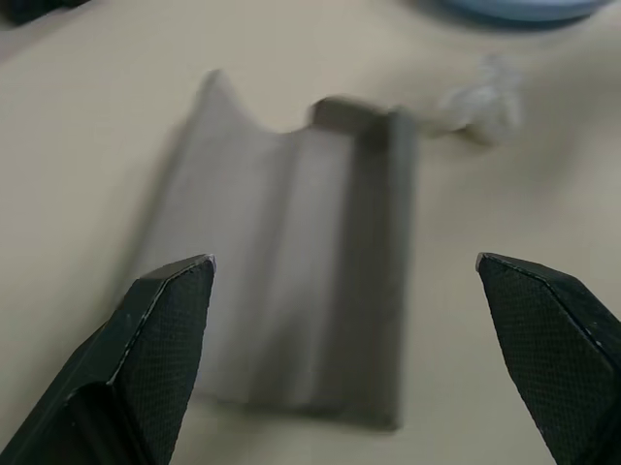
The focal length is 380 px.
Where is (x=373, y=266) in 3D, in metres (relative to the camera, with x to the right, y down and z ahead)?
(0.029, 0.015, 0.179)

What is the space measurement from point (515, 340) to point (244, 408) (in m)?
0.105

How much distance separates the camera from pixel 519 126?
0.228 metres

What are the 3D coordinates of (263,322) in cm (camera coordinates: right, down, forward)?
(-2.1, 3.9, 16.9)

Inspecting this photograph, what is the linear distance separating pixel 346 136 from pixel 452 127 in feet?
0.198

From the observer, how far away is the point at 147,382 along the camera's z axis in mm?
63

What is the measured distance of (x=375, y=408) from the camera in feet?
0.470

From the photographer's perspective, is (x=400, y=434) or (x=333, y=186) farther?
(x=333, y=186)

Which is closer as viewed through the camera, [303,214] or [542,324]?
[542,324]

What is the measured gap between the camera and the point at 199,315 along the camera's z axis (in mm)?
90

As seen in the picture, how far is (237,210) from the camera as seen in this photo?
20.1 cm

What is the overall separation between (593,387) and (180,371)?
0.073 meters

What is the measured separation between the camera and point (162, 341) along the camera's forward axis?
6.9cm

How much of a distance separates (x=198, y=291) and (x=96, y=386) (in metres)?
0.036

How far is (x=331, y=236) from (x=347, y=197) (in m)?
0.026

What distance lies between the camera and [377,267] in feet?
0.586

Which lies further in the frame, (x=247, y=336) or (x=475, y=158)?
(x=475, y=158)

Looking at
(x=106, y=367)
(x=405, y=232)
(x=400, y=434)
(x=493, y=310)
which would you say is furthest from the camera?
(x=405, y=232)

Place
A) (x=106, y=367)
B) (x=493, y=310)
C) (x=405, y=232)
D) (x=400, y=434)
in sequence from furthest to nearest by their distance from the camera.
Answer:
(x=405, y=232) → (x=400, y=434) → (x=493, y=310) → (x=106, y=367)

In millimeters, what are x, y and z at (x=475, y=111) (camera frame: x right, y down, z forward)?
(89, -67, 208)

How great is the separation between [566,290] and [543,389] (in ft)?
0.066

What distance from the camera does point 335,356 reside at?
0.515ft

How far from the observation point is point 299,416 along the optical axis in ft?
0.479
